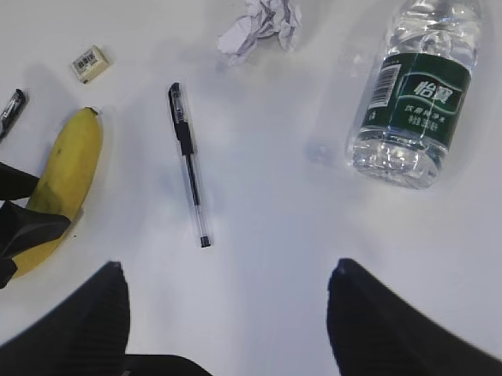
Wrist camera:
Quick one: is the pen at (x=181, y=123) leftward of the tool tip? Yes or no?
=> yes
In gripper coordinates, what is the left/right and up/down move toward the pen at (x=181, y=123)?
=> left by 35 mm, down by 33 mm
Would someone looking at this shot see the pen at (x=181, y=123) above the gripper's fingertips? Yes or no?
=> yes
